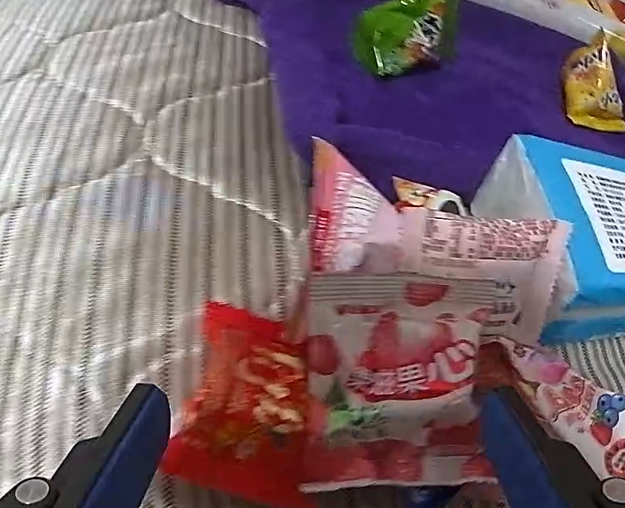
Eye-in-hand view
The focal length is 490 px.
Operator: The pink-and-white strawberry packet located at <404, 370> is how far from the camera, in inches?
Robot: Around 6.0 in.
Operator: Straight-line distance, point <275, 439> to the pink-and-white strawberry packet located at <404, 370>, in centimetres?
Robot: Around 4.7 cm.
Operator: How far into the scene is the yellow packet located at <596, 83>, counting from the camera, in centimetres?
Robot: Around 34.2 cm.
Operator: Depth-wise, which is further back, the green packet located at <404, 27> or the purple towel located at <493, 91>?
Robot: The purple towel.
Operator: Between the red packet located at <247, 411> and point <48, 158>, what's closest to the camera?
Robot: The red packet located at <247, 411>.
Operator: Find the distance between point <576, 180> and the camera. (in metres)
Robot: Around 0.207 m.
